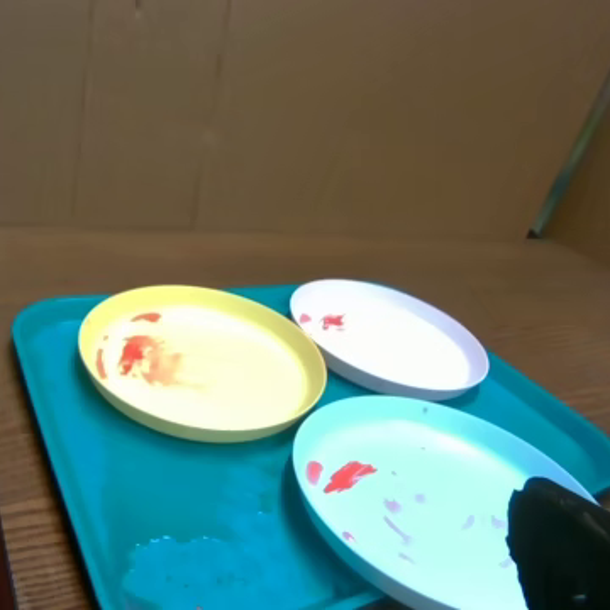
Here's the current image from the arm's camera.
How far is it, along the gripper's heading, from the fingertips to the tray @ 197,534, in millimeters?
138 mm
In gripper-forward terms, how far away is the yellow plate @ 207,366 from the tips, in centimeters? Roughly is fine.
29 cm
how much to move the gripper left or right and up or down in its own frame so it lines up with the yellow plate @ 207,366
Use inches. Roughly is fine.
1 in left, 6 in down
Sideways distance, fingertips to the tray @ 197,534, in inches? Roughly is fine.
1 in left
